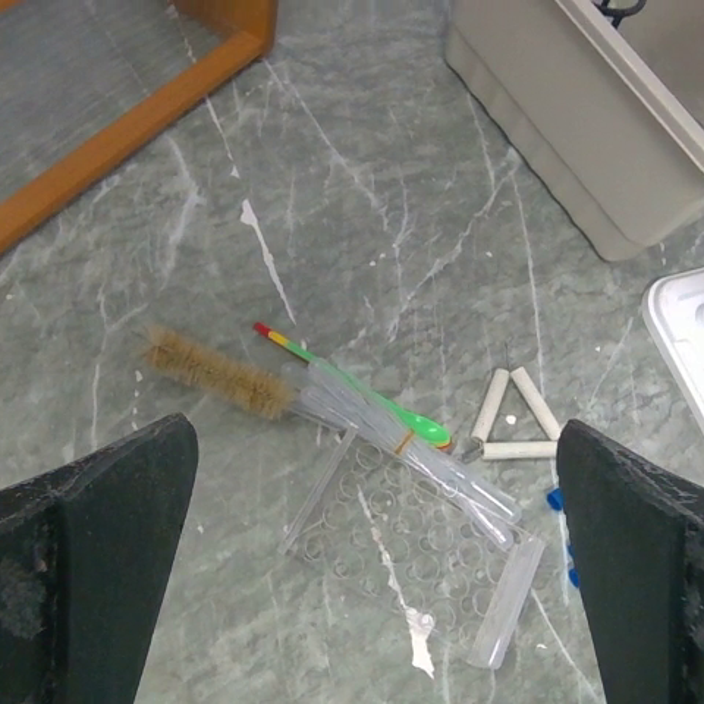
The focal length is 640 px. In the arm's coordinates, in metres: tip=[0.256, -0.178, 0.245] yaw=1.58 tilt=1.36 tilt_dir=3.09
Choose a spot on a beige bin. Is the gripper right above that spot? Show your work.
Beige bin: at (675, 109)
Going straight down, the gripper lands at: (270, 568)
Gap right in the picture: about 0.198 m
Gap up in the picture: about 0.251 m
Picture right, in the arm's axes = (cos(yaw), sin(yaw)) = (cos(1.58), sin(1.58)) = (-0.009, 1.000)
Picture up, in the arm's axes = (-sin(yaw), cos(yaw)) = (-1.000, -0.009)
Move = gap right * picture right + gap up * picture up = 0.198 * (-0.009, 1.000) + 0.251 * (-1.000, -0.009) = (-0.253, 0.196) m
New position = tip + move = (0.256, -0.178) + (-0.253, 0.196) = (0.003, 0.018) m
Length of the move = sqrt((-0.253)^2 + 0.196^2) = 0.320 m
Lined up (within 0.02 m)? 0.320 >= 0.02, so no
